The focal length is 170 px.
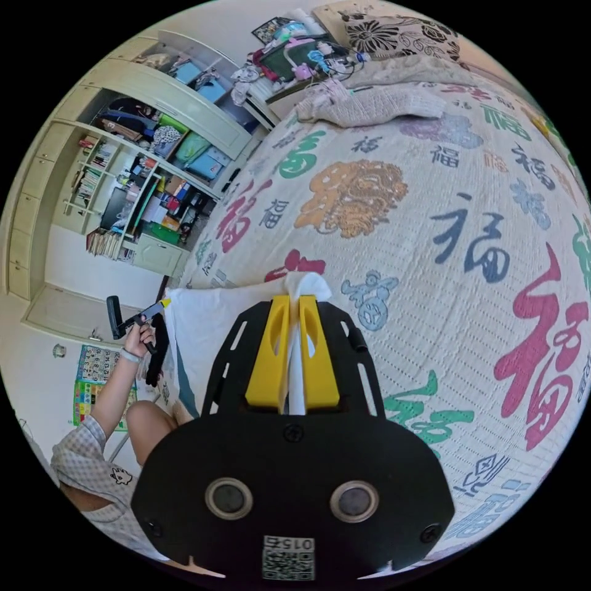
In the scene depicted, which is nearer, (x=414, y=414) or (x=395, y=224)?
(x=414, y=414)

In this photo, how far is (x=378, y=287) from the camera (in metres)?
0.199

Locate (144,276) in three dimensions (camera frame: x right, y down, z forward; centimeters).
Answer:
(-245.5, -36.7, 213.5)

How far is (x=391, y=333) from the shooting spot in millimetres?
178

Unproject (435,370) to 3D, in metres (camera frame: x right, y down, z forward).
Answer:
(0.149, 0.076, 0.139)

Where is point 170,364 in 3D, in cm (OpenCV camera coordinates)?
(-50.3, 25.8, 55.3)

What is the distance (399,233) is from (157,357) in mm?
910

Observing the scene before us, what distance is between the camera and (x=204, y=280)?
1.568 ft

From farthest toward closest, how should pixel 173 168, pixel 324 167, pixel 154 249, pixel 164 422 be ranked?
pixel 154 249, pixel 173 168, pixel 164 422, pixel 324 167

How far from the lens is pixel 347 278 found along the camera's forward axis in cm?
22.5

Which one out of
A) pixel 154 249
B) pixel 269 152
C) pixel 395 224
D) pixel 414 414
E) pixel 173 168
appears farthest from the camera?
pixel 154 249

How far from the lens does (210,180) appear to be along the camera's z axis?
1842mm

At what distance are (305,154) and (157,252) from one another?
2244 mm

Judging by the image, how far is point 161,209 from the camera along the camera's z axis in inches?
66.01

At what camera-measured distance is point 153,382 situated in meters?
0.611

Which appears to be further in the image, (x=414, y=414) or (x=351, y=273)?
(x=351, y=273)

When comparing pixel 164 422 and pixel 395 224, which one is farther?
pixel 164 422

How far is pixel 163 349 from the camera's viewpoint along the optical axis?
1.944ft

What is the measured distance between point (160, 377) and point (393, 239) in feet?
3.175

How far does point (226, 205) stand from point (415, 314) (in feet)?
2.114

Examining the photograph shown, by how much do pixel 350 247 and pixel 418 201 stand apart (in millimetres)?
126

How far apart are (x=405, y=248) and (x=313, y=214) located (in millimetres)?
175

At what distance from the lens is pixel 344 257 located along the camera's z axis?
235mm
